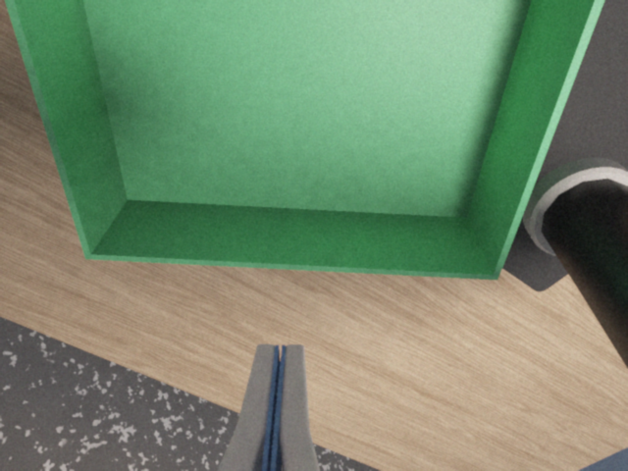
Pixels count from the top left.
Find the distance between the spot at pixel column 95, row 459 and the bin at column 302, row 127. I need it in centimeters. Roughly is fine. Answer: 49cm
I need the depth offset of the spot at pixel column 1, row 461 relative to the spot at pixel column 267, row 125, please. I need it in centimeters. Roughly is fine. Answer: 15cm
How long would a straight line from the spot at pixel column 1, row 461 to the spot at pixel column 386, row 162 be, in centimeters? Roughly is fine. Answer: 52cm
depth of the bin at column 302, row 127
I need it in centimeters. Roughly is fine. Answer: 36cm
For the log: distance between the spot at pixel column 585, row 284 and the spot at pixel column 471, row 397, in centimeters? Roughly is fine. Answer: 30cm
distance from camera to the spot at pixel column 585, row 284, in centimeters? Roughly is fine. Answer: 32cm
